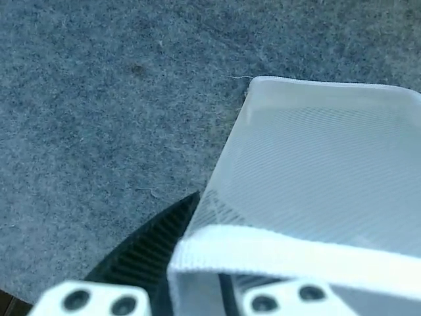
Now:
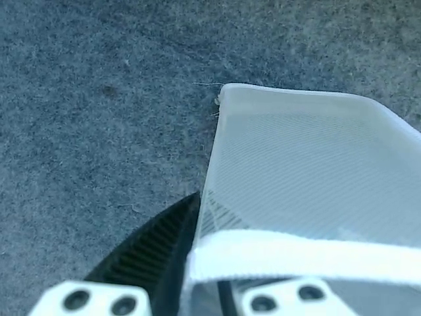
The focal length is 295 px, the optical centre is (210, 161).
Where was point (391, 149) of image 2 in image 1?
out of view
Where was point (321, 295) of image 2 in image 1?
on the gripper
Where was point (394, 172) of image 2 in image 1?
out of view
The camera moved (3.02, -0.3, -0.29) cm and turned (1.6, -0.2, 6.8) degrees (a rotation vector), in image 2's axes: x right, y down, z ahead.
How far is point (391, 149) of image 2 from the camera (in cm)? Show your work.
In image 1: out of view, so can't triangulate
Depth by eye ≈ 25.2 cm
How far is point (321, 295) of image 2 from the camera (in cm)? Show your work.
In image 1: it moves with the camera, so can't triangulate
Depth by eye ≈ 7.2 cm
